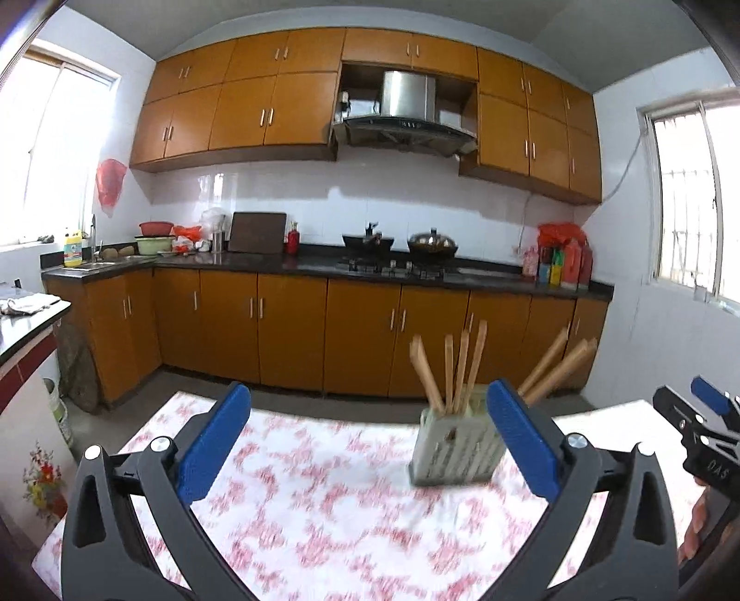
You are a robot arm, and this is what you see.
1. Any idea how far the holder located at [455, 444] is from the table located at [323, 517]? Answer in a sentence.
It's about 19 centimetres.
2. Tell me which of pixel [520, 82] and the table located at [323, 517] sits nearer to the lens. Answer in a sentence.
The closer one is the table located at [323, 517].
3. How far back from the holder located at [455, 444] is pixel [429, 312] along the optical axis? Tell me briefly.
Estimated 116 centimetres.
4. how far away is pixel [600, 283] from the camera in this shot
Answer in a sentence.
Pixel [600, 283] sits about 158 centimetres away.
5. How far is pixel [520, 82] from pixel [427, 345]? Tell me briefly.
About 191 centimetres.
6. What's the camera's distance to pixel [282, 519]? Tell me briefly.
26 centimetres.
